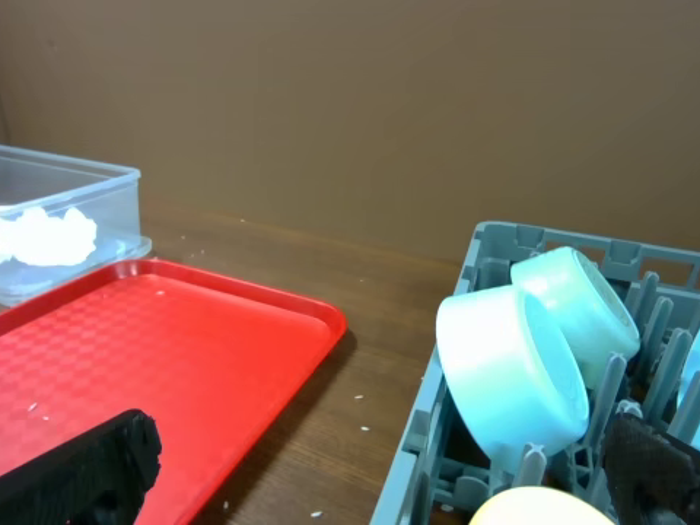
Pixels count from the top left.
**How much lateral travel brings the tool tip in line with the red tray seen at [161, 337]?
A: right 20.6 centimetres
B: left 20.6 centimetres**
B

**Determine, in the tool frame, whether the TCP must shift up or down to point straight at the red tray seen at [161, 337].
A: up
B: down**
B

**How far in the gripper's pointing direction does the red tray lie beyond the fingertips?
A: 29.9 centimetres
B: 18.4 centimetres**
A

